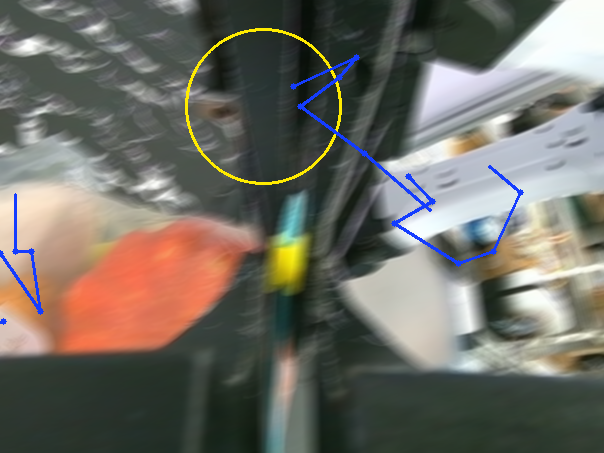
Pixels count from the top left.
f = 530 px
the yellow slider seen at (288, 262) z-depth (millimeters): 137
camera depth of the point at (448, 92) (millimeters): 811
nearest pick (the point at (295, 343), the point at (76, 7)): point at (295, 343)
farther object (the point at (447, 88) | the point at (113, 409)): point at (447, 88)
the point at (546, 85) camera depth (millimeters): 750
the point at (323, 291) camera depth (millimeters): 117
